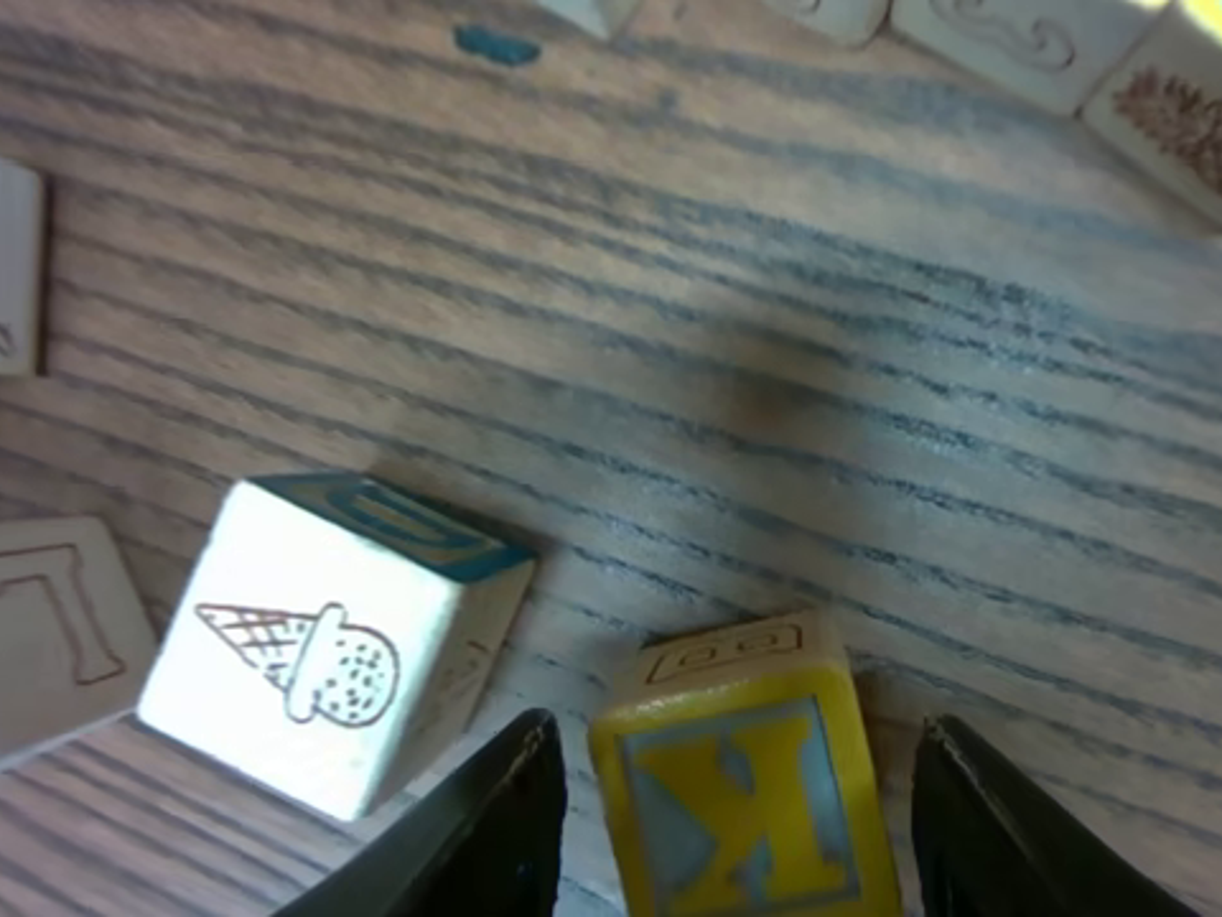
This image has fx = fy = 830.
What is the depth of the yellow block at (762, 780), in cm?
8.8
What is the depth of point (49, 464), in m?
0.126
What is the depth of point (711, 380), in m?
0.120
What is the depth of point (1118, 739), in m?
0.116
